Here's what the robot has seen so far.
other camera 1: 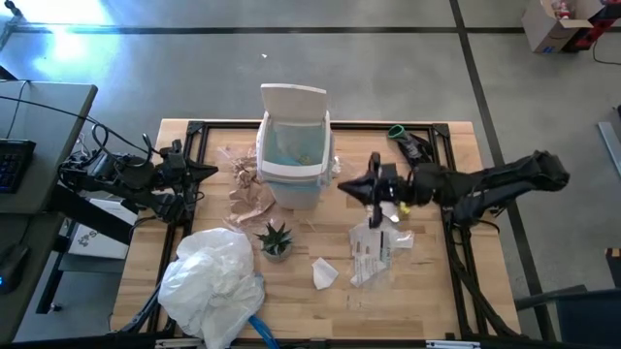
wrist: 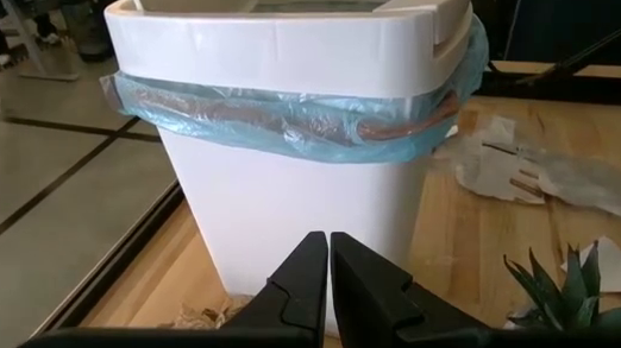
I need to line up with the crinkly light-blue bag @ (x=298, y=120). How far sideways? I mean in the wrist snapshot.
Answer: That's 0.005 metres to the left.
